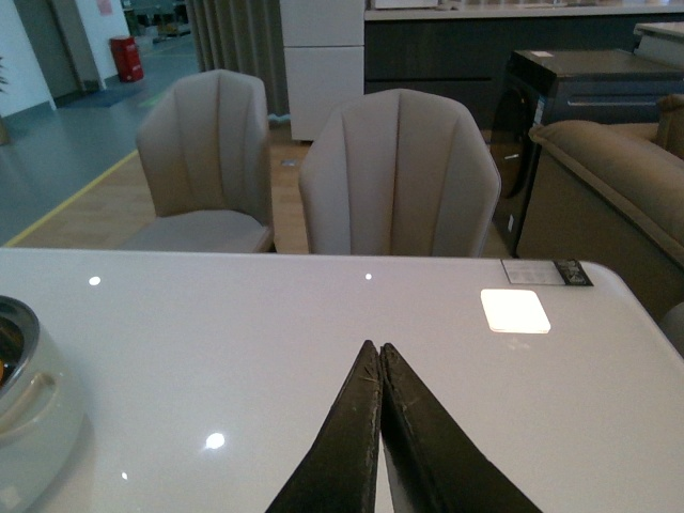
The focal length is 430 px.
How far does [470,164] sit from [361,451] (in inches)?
38.86

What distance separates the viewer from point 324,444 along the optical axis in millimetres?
68

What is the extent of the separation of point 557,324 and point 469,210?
1.392 ft

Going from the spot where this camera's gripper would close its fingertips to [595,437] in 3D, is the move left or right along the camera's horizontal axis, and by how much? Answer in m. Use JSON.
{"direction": "right", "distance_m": 0.283}

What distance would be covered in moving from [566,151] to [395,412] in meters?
1.69

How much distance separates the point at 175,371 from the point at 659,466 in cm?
58.0

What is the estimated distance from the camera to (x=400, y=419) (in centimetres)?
7.6

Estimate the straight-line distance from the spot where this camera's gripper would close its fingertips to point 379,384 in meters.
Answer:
0.02

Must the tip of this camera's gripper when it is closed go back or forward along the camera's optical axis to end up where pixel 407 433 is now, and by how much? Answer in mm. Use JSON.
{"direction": "back", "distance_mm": 28}

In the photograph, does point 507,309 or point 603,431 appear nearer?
point 603,431

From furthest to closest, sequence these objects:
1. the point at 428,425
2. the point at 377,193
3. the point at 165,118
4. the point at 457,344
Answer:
the point at 165,118
the point at 377,193
the point at 457,344
the point at 428,425

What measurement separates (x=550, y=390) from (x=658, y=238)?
76.6 centimetres

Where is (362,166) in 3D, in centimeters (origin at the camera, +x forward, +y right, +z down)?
(102.0, 4.9, -22.8)

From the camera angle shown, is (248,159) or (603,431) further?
(248,159)

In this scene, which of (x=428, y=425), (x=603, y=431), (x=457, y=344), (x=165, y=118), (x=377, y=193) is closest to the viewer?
(x=428, y=425)

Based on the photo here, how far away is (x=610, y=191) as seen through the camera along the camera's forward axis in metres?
1.25

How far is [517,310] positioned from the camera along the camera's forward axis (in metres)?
0.67

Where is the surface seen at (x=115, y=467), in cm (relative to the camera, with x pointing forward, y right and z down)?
(44.9, -24.1, 22.0)

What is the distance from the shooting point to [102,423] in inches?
19.42

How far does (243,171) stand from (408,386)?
4.512ft

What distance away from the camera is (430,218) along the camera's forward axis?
41.44 inches

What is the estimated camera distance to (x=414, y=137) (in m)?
1.00

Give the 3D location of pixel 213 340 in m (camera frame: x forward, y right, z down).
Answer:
(0.615, -0.187, 0.114)

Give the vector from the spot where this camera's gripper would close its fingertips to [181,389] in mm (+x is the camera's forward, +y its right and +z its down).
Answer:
(438, -213, 140)

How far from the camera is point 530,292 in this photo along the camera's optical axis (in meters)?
0.70

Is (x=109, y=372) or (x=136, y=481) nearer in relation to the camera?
(x=136, y=481)

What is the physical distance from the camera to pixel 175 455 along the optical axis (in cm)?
46.2
